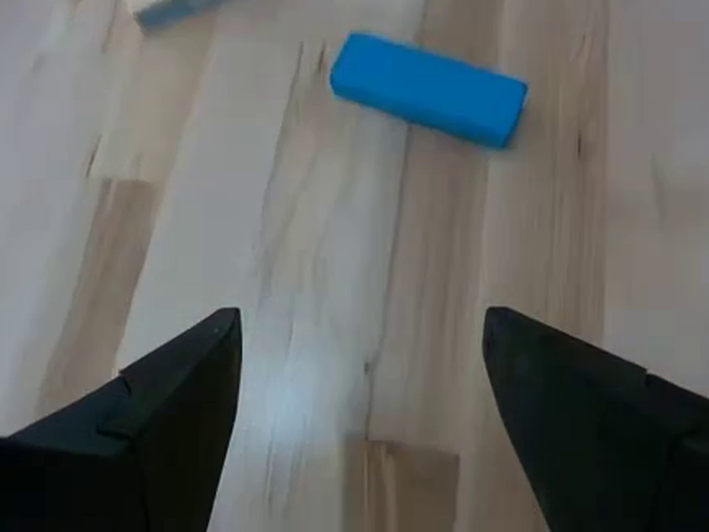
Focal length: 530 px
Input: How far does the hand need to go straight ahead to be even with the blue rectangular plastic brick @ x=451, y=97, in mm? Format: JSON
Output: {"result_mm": 115}
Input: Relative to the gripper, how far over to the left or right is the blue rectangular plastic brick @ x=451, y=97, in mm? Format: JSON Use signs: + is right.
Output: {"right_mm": 43}
